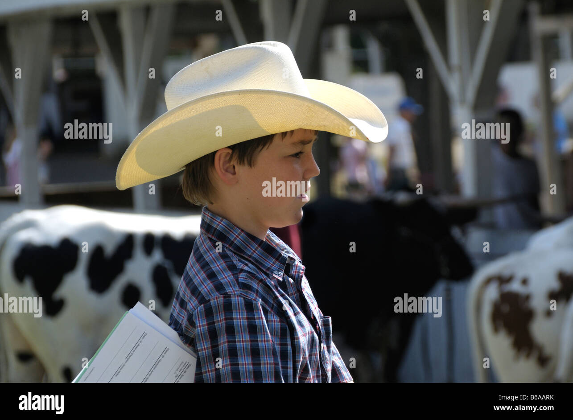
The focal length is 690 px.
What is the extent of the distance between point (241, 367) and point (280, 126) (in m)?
0.44

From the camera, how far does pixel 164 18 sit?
528 cm

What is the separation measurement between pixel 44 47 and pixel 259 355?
594cm

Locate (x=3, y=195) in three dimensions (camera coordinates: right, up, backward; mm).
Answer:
(-3070, 152, -7542)

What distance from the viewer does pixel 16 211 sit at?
5242 mm

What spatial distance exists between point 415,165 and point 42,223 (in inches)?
258

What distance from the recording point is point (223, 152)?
1.28 metres

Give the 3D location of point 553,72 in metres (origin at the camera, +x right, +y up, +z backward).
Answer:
(1.70, 0.88, -4.43)

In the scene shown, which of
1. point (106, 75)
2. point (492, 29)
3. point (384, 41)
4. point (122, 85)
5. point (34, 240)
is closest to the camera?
point (34, 240)

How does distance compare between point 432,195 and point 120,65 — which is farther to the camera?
point 120,65

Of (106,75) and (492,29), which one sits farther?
(106,75)

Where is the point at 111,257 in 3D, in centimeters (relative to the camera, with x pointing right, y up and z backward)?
(-85, -23, -336)

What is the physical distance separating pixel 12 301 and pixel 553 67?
3640 mm

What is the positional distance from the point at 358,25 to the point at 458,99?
317cm

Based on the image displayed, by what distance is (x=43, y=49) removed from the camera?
636 cm

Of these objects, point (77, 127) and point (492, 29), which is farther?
point (492, 29)

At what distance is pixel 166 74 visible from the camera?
16408 mm

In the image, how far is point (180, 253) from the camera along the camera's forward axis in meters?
3.48

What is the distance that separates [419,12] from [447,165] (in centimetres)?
279

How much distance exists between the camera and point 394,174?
24.8ft

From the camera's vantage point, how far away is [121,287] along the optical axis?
3.32m

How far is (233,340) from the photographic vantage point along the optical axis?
1079mm

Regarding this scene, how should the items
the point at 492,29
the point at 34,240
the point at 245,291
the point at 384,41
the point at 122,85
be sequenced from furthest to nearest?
the point at 384,41 > the point at 122,85 > the point at 492,29 > the point at 34,240 > the point at 245,291
